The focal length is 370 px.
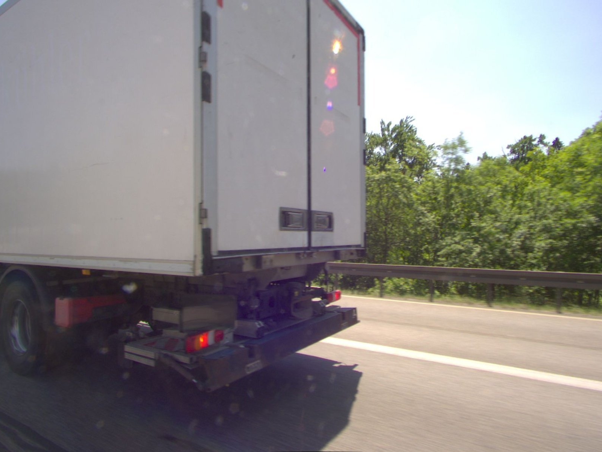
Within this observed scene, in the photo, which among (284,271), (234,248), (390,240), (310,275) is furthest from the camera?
(390,240)

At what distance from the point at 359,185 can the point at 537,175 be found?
83.0 feet

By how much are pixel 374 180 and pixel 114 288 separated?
3109 millimetres

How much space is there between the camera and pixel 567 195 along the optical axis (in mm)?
15709

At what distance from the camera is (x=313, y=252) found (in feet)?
10.1

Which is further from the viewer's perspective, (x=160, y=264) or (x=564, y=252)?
(x=564, y=252)

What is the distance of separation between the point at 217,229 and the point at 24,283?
3390mm

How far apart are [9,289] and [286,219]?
3.63m

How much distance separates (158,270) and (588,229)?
17064 millimetres

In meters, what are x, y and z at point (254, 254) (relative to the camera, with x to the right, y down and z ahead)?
(-0.31, 0.18, 2.50)

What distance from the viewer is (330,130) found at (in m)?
3.47

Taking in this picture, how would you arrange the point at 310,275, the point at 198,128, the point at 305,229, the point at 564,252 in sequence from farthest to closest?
the point at 564,252, the point at 310,275, the point at 305,229, the point at 198,128

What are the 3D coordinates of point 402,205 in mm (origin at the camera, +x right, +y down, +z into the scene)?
(4503, -890, 16314)

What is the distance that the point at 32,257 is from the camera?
3.81 m

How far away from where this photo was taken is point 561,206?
14.0 metres

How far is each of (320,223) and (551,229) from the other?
14.1 meters

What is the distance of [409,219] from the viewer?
1806 centimetres

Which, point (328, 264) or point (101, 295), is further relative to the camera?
point (101, 295)

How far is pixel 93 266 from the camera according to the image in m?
3.22

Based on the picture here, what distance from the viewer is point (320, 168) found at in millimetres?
3269

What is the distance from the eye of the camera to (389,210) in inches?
697

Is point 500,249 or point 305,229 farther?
point 500,249

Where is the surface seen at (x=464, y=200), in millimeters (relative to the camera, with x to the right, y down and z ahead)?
(7534, -1127, 16718)
